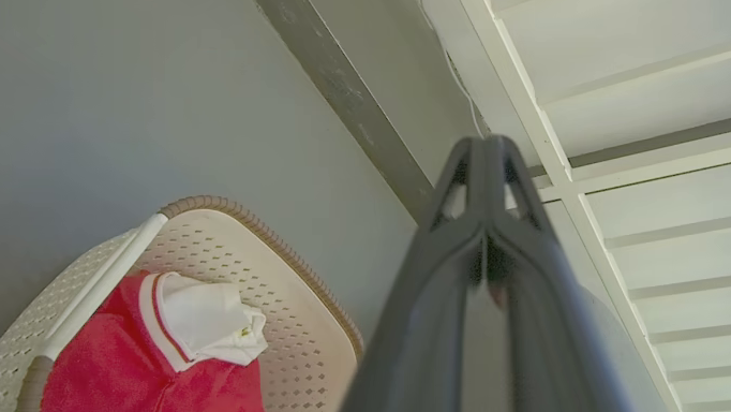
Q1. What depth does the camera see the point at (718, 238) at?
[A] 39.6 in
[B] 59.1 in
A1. A

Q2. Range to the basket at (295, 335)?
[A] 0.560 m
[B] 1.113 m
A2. A

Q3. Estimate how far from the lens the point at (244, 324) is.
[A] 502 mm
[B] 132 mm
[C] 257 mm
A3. A

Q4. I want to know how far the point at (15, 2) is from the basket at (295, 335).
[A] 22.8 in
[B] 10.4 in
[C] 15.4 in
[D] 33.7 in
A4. C

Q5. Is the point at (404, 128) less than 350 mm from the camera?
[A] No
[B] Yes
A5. A

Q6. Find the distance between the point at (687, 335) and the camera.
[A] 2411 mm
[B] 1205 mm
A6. B

